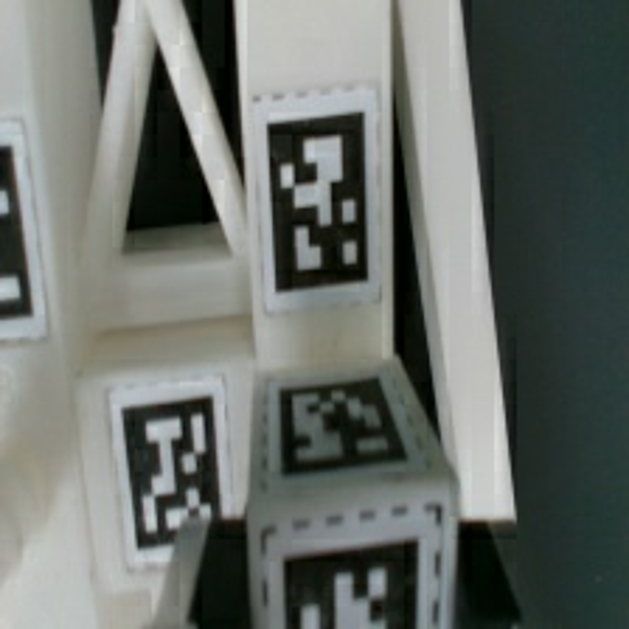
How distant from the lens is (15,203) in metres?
0.087

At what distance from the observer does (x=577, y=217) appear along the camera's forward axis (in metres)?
0.197

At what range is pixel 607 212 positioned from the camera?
198 millimetres

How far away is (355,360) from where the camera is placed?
0.096 meters

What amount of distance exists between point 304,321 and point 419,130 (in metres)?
0.084

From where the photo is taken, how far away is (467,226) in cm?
16.6

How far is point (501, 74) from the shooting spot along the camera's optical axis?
18.5cm

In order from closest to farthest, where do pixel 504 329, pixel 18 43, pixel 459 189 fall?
1. pixel 18 43
2. pixel 459 189
3. pixel 504 329

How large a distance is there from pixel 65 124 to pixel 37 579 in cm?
5.7

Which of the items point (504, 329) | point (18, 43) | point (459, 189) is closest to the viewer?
point (18, 43)

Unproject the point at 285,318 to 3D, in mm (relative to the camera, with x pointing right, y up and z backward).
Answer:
(-7, -1, -94)

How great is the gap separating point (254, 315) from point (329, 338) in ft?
0.054

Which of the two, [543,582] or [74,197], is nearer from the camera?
[74,197]

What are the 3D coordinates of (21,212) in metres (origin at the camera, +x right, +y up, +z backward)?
(-0.058, 0.011, -0.087)

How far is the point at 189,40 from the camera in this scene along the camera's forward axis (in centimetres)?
9.4

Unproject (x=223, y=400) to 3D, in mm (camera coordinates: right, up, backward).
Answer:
(-21, -11, -96)

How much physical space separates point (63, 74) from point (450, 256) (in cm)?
12.8

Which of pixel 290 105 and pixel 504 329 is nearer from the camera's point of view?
pixel 290 105

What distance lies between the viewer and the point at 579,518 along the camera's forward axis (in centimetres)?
22.4

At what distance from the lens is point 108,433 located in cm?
9.6

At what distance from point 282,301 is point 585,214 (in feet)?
0.540

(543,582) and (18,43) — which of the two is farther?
(543,582)

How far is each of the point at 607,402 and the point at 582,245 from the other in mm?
48
